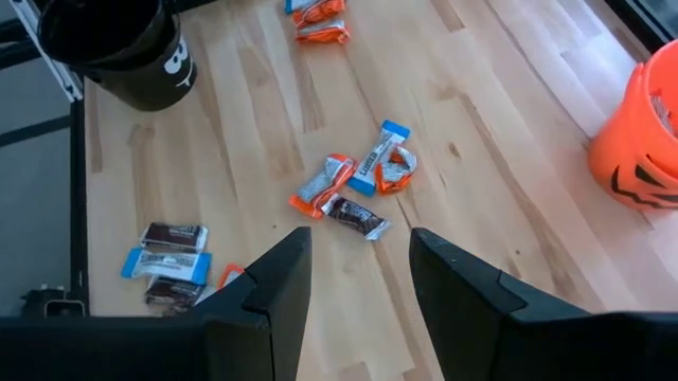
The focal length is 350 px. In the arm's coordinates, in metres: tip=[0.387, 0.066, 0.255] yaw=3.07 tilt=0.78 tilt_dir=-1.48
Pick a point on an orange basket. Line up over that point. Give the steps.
Orange basket: pixel (634, 146)
Where the gripper would land: (388, 308)
Offset right in the picture ≈ 0.222 m
Offset up in the picture ≈ 0.125 m
Picture right, in the arm's axes = (cos(yaw), sin(yaw)) = (cos(3.07), sin(3.07)) = (-0.997, 0.072)
Picture up, in the arm's axes = (-sin(yaw), cos(yaw)) = (-0.072, -0.997)
Move = offset right × picture right + offset up × picture up = 0.222 × (-0.997, 0.072) + 0.125 × (-0.072, -0.997) = (-0.230, -0.109) m
New position = tip + move = (0.387, 0.066) + (-0.230, -0.109) = (0.157, -0.043) m
Length of the move = √((-0.230)² + (-0.109)²) = 0.255 m
Lined up already (within 0.02 m)? 0.255 ≥ 0.02, so no
